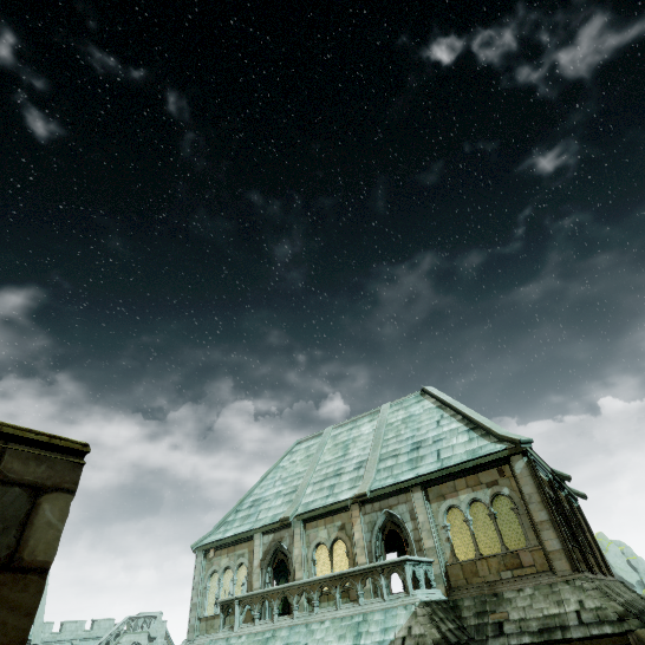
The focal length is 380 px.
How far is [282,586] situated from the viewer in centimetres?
1549

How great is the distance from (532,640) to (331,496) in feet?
31.5

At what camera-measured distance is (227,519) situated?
76.8ft

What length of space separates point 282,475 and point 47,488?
76.2 ft

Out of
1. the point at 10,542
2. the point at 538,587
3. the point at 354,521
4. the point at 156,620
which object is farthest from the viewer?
the point at 156,620

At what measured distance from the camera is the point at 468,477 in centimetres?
1536

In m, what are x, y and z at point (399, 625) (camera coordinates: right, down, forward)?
(2.45, 9.39, 12.02)

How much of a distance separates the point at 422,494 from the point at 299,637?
21.8 feet

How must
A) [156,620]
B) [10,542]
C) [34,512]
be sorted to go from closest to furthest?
1. [10,542]
2. [34,512]
3. [156,620]

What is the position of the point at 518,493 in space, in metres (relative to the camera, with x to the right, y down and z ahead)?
(7.35, 6.43, 14.06)

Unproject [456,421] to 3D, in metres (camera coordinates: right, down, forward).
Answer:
(6.61, 4.89, 18.37)

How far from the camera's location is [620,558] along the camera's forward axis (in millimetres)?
61676

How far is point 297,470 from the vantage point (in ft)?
77.3

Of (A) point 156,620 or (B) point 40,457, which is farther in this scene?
(A) point 156,620

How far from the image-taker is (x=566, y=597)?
38.0ft

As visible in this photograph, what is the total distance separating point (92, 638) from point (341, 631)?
40.8 meters

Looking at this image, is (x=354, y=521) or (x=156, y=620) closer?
(x=354, y=521)

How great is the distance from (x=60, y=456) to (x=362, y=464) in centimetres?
1872

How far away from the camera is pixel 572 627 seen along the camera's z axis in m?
10.8

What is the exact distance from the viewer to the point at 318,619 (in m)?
14.0

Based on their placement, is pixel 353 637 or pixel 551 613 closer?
pixel 551 613

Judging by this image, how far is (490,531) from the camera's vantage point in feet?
82.3

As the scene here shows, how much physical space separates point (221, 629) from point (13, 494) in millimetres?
18492
